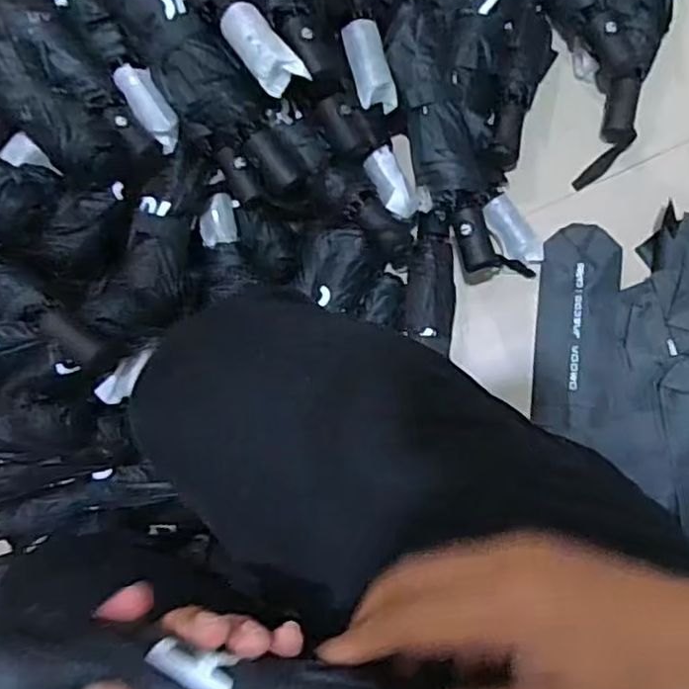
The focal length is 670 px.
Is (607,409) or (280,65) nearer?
(280,65)

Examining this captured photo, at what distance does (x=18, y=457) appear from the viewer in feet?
2.014

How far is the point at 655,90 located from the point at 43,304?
0.659m

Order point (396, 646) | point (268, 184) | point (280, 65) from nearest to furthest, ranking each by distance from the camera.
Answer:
1. point (396, 646)
2. point (280, 65)
3. point (268, 184)

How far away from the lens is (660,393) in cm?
66.7

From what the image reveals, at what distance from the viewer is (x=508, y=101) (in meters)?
0.713

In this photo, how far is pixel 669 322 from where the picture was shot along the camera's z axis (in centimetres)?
67.4

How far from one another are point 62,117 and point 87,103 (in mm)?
33

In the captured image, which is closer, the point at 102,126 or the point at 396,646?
the point at 396,646

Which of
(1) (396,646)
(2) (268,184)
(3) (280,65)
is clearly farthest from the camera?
(2) (268,184)

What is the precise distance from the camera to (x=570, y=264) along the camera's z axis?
0.725m

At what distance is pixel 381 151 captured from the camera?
2.274ft

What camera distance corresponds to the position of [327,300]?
0.699 m

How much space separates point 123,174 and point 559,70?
1.573 feet

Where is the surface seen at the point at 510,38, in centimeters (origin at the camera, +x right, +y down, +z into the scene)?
(17.5, -31.9, 69.8)

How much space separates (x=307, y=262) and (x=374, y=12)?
255mm

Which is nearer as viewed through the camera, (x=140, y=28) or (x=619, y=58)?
(x=140, y=28)

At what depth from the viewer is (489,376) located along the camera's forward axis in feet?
2.410

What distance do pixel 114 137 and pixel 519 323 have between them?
0.451m

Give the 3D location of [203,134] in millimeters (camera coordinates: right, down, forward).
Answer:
(-137, -205, 672)

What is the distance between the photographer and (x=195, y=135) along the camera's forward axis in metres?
0.675

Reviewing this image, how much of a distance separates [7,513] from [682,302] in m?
0.708

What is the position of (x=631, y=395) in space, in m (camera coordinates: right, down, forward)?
(0.298, 0.054, 0.681)
